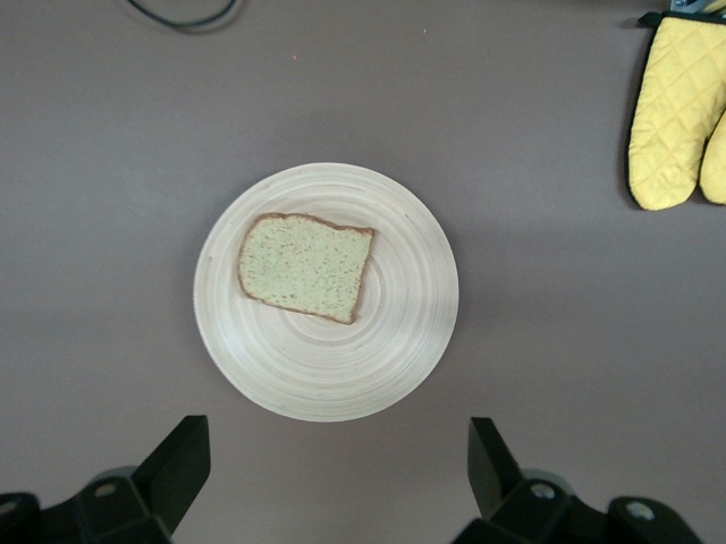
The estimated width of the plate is 0.30 m.
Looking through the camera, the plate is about 0.53 m away.
